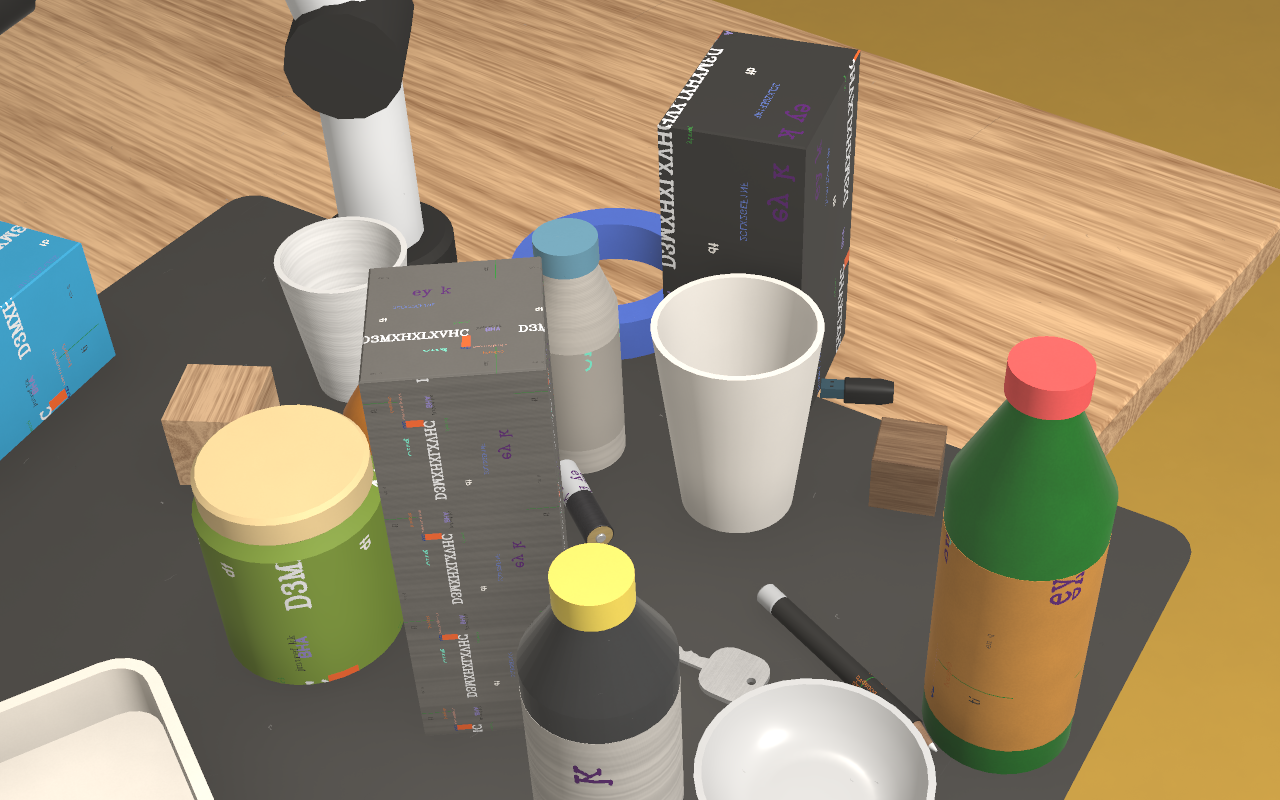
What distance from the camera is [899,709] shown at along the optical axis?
687mm

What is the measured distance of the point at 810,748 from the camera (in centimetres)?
68.1

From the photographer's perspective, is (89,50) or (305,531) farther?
(89,50)

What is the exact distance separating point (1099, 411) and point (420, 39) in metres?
0.566

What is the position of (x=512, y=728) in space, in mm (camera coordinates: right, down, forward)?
(-53, 138, 698)

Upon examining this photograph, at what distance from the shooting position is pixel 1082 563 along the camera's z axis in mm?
599

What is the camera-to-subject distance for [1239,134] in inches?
86.58

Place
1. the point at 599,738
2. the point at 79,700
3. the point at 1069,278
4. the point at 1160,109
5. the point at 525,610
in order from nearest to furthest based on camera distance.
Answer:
the point at 599,738 → the point at 525,610 → the point at 79,700 → the point at 1069,278 → the point at 1160,109

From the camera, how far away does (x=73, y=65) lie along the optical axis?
1154 mm

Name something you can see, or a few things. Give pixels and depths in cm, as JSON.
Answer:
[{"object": "jar", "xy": [296, 544], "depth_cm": 66.7}]

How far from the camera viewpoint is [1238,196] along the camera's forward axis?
981 mm

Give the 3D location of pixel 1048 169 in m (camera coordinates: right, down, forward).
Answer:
(0.248, -0.140, 1.010)

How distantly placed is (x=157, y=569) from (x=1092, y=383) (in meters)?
0.442

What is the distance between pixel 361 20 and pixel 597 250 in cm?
17.0

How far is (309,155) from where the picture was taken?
3.456ft

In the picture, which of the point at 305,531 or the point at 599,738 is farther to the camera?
the point at 305,531

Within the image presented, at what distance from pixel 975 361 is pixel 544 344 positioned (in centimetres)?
35.6

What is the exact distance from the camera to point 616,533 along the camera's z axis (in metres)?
0.785
